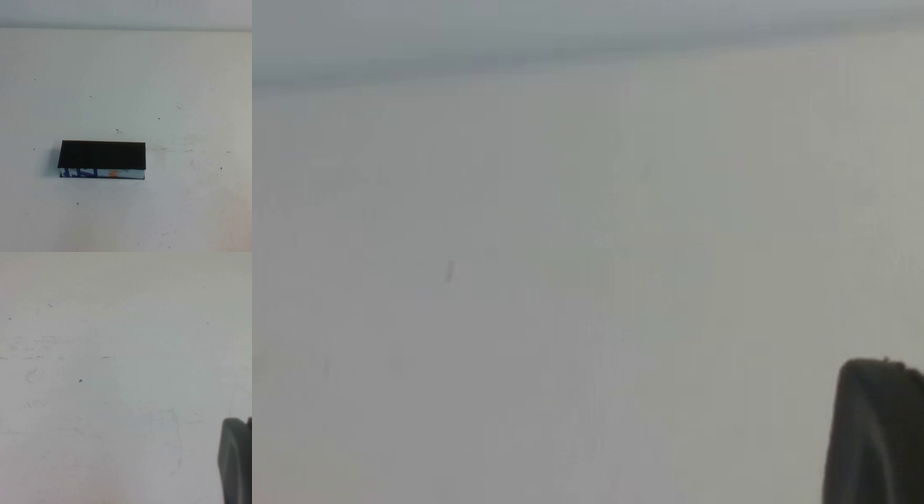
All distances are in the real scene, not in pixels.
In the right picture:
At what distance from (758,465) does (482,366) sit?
0.11 meters

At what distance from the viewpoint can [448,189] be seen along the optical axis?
20.19 inches

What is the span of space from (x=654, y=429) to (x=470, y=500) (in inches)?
2.61

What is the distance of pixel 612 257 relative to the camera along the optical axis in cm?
44.8

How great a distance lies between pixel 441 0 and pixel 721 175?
22.5cm

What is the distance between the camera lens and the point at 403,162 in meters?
0.55

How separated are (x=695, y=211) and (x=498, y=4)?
227mm

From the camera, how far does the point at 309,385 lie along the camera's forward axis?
39.0 cm

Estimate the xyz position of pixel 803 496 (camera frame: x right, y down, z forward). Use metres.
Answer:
(0.063, 0.072, 0.312)

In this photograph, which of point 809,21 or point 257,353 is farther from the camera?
point 809,21

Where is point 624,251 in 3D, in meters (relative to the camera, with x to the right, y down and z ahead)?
(0.016, 0.000, 0.451)

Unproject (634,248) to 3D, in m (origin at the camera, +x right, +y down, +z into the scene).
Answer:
(0.020, -0.001, 0.451)

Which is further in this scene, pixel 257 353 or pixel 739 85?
pixel 739 85

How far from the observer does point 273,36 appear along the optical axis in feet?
2.03

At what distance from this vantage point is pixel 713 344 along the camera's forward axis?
0.39 meters

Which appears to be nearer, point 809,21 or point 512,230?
point 512,230

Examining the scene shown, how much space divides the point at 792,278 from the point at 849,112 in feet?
0.53

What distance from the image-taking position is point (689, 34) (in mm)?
649

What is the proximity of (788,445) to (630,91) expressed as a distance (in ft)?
1.03

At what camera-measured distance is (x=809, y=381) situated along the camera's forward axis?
36.6cm

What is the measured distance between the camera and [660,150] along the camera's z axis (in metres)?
0.53
